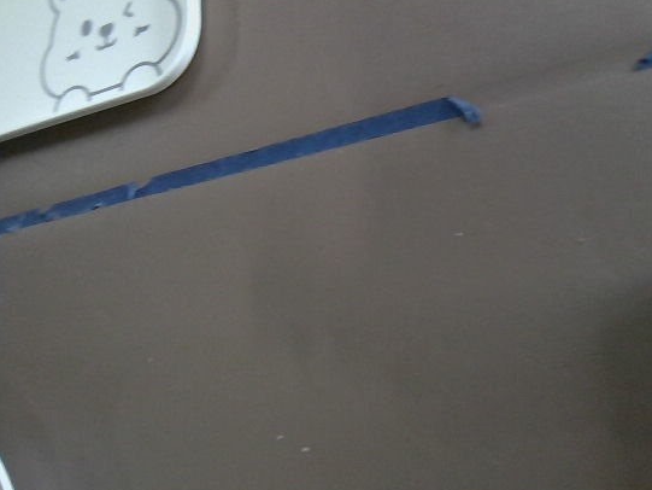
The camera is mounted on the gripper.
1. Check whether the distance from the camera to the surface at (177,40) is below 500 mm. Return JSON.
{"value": true}
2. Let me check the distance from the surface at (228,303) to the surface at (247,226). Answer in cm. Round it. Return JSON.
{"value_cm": 4}
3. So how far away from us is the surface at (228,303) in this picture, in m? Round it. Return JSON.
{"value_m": 0.28}
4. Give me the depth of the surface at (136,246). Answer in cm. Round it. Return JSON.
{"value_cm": 31}
